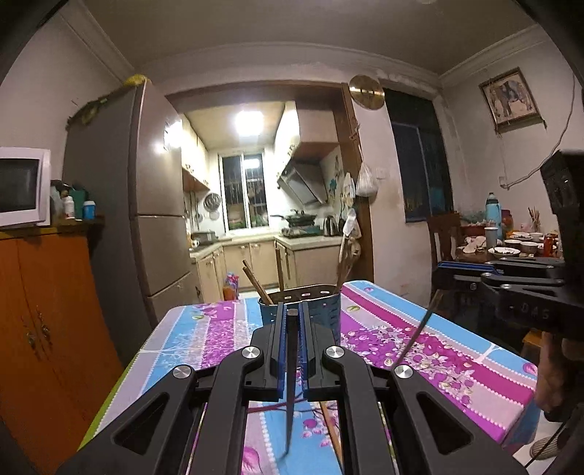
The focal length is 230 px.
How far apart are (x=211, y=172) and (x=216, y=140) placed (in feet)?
1.983

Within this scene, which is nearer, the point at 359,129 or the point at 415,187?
the point at 359,129

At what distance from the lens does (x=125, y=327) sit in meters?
0.810

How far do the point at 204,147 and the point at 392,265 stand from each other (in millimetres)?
3141

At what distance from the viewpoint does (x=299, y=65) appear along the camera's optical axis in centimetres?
144.3

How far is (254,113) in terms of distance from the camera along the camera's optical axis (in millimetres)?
2385

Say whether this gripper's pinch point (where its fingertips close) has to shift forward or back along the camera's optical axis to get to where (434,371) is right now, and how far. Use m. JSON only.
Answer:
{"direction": "forward", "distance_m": 0.167}

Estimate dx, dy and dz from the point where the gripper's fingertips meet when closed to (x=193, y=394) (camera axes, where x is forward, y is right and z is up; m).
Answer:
(-0.066, -0.035, -0.019)

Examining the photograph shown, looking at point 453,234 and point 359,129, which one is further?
point 453,234

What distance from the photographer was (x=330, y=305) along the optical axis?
15.12 inches

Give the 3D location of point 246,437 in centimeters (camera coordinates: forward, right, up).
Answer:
(22.6, -6.2, -26.1)

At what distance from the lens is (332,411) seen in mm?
269

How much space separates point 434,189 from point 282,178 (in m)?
2.031

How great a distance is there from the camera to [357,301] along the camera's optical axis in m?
0.686

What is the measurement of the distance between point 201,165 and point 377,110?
237.4cm

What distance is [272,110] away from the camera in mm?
2335

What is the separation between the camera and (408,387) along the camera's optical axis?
2.22 inches

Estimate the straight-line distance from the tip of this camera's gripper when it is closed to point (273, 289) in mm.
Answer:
3305

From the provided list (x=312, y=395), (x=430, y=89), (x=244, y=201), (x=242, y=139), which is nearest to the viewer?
(x=312, y=395)

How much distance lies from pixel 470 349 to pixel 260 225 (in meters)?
3.715

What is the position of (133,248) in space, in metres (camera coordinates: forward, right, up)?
(0.793, -0.671, 0.002)

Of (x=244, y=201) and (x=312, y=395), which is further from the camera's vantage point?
(x=244, y=201)

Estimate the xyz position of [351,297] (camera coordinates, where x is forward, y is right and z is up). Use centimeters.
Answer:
(72.9, 20.3, -16.4)

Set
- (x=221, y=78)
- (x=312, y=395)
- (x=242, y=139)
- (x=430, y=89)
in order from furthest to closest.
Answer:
(x=242, y=139)
(x=430, y=89)
(x=221, y=78)
(x=312, y=395)

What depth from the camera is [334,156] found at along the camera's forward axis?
207.2 cm

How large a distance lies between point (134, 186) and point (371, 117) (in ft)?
5.865

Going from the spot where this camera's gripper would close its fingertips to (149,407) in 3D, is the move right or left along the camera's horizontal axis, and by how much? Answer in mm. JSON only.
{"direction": "left", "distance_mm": 47}
